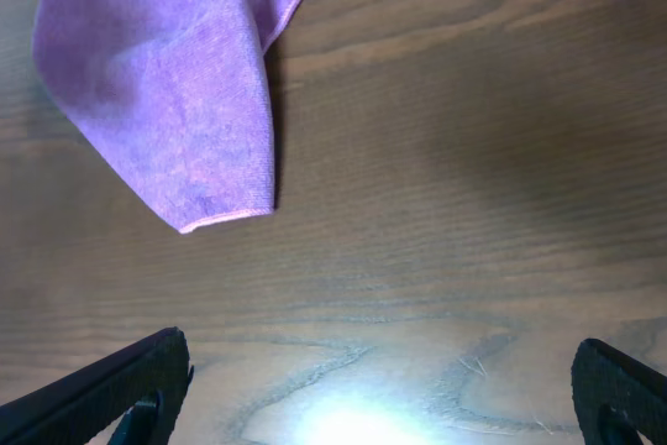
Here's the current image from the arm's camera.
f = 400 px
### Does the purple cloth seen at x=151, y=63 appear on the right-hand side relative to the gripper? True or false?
False.

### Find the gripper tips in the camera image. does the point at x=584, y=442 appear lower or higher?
In the camera image, the point at x=584, y=442 appears lower than the gripper tips.

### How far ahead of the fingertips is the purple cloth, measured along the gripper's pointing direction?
Ignoring sideways offset, the purple cloth is ahead of the fingertips along the gripper's axis by 24.6 centimetres.

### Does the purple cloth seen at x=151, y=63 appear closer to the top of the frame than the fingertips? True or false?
True.

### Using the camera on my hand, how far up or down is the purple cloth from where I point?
Looking through the wrist camera, the vertical separation between the gripper's forward line and the purple cloth is 5.5 centimetres up.

